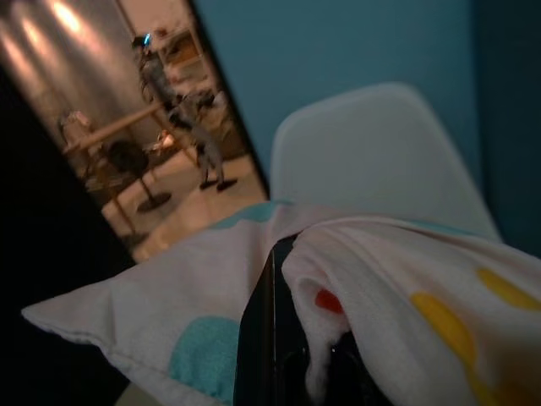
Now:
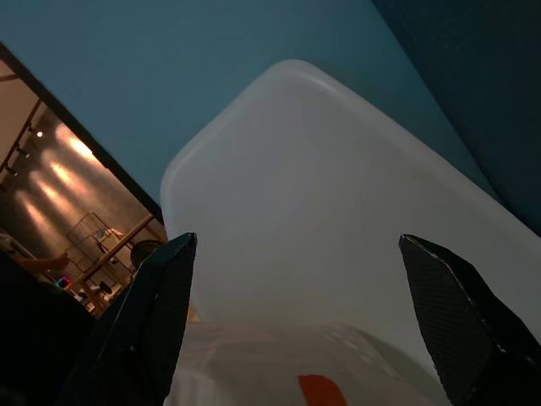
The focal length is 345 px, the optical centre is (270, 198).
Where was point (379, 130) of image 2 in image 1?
[458, 172]
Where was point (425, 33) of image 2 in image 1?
[519, 131]
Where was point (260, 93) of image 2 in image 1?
[384, 112]
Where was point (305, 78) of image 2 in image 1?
[422, 116]
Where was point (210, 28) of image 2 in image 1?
[366, 50]
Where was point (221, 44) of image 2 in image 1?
[369, 64]
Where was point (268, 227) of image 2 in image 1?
[355, 205]
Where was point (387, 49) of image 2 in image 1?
[483, 117]
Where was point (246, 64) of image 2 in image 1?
[381, 86]
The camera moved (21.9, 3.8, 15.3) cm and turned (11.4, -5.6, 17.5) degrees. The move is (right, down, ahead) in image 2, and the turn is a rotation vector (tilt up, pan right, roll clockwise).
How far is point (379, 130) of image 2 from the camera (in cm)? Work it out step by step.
Same point in image 1: (458, 172)
Lens distortion: small
With the camera's turn undone = (458, 172) rotated by (-11.4, 5.6, -17.5) degrees = (494, 177)
Parallax in x = 494 − 379 = 115 px
Pixels from centre = 494 − 270 = 224 px
Depth = (focal length × move right − pixels from centre × move ahead) / parallax = (345 × 21.9 − 224 × 15.3) / 115 = (7555.5 − 3427.2) / 115 = 4128.3 / 115 = 35.9 cm
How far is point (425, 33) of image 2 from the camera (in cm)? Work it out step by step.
Same point in image 1: (519, 131)
Lens distortion: small
With the camera's turn undone = (519, 131) rotated by (-11.4, 5.6, -17.5) degrees = (539, 118)
Parallax in x = 539 − 425 = 114 px
Pixels from centre = 539 − 270 = 269 px
Depth = (focal length × move right − pixels from centre × move ahead) / parallax = (345 × 21.9 − 269 × 15.3) / 114 = (7555.5 − 4115.7) / 114 = 3439.8 / 114 = 30.2 cm
